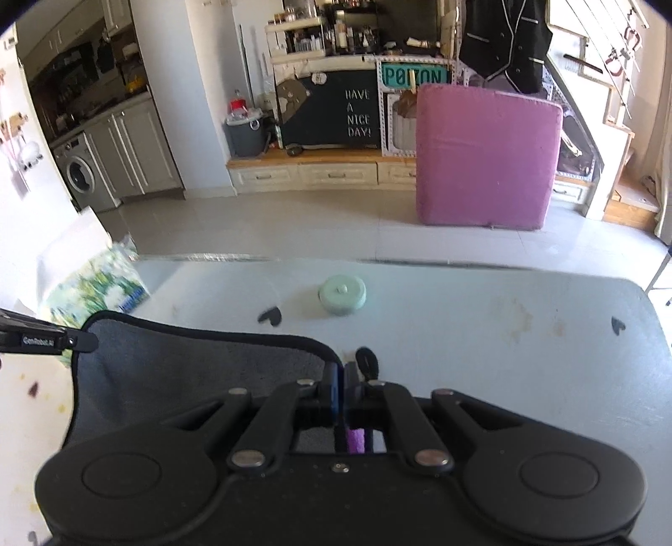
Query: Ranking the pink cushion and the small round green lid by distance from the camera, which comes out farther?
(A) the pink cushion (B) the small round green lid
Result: A
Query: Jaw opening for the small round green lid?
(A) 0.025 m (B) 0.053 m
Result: B
